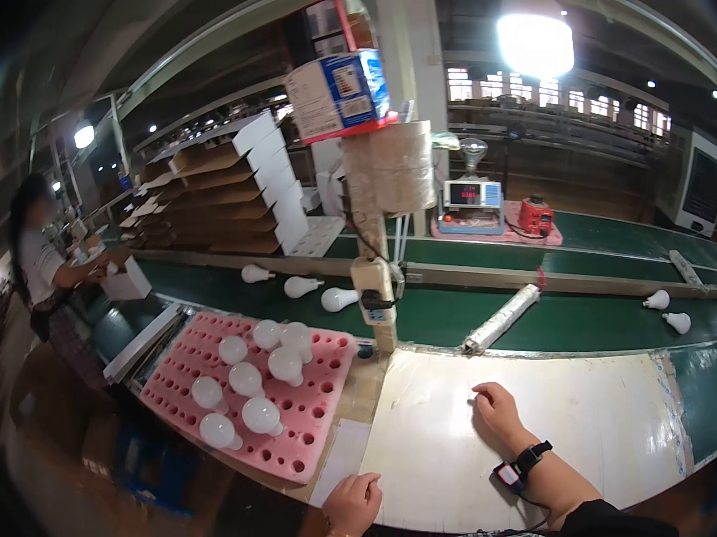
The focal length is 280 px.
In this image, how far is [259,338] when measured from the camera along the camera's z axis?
1.848 ft

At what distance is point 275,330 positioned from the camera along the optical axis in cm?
55.9

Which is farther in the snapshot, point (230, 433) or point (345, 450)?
point (345, 450)

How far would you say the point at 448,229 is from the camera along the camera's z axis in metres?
0.950

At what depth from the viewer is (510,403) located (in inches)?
15.67

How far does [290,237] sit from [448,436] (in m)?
0.823

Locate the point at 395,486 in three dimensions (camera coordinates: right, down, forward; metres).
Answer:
(0.056, 0.381, 0.364)

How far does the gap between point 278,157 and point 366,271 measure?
2.147 ft

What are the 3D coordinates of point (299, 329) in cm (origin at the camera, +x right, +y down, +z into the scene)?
(-12.5, 12.8, 55.9)

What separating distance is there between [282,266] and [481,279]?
2.212 ft

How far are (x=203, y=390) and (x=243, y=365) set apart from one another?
10.1 cm

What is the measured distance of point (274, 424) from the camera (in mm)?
411

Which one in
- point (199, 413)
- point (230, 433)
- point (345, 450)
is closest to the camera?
point (230, 433)

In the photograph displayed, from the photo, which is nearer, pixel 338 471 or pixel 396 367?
pixel 338 471

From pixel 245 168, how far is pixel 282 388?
634 millimetres

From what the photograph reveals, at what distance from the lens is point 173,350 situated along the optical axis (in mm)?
657

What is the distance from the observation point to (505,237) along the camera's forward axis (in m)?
0.908

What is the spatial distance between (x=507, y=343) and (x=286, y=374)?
0.519 m

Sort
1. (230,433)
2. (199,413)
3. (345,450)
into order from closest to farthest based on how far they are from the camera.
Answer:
(230,433) < (345,450) < (199,413)

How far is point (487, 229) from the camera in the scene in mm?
931

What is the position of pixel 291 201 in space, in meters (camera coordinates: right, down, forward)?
(-0.245, -0.244, 0.963)

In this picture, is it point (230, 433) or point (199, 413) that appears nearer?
point (230, 433)

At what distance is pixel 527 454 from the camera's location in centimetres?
30.7
